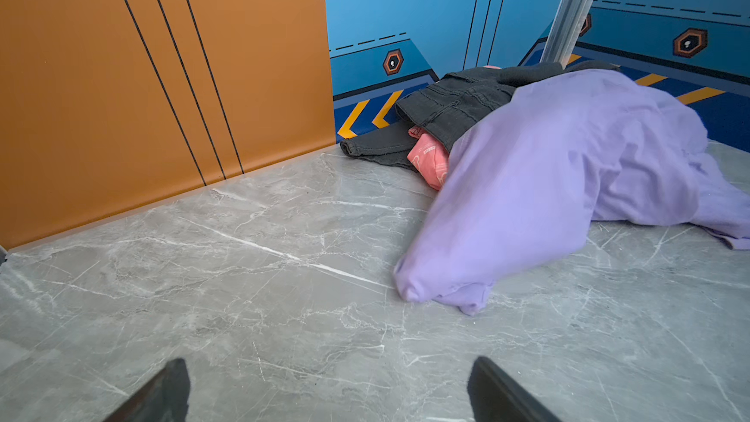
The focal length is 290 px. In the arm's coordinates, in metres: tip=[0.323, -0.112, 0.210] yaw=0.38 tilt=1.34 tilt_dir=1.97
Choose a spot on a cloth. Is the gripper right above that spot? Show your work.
Cloth: at (592, 148)
Where the gripper would land: below the image
Gap right in the image ≈ 0.285 m
Gap up in the image ≈ 0.239 m
Image right, in the arm's axes = (cos(yaw), sin(yaw)) = (cos(0.38), sin(0.38)) = (0.929, 0.371)
Image up, in the arm's axes = (-sin(yaw), cos(yaw)) = (-0.371, 0.929)
Move = gap right * image right + gap up * image up = 0.285 * (0.929, 0.371) + 0.239 * (-0.371, 0.929) = (0.176, 0.328) m
New position = tip + move = (0.323, -0.112) + (0.176, 0.328) = (0.499, 0.216) m
Length of the move = sqrt(0.176^2 + 0.328^2) = 0.372 m
Lined up (within 0.02 m)? 0.372 >= 0.02, so no
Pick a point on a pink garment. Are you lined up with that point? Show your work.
Pink garment: at (428, 153)
Where the gripper would land: below the image
Gap right in the image ≈ 0.141 m
Gap up in the image ≈ 0.343 m
Image right, in the arm's axes = (cos(yaw), sin(yaw)) = (cos(0.38), sin(0.38)) = (0.929, 0.371)
Image up, in the arm's axes = (-sin(yaw), cos(yaw)) = (-0.371, 0.929)
Move = gap right * image right + gap up * image up = 0.141 * (0.929, 0.371) + 0.343 * (-0.371, 0.929) = (0.004, 0.371) m
New position = tip + move = (0.323, -0.112) + (0.004, 0.371) = (0.327, 0.259) m
Length of the move = sqrt(0.004^2 + 0.371^2) = 0.371 m
Lined up (within 0.02 m)? 0.371 >= 0.02, so no
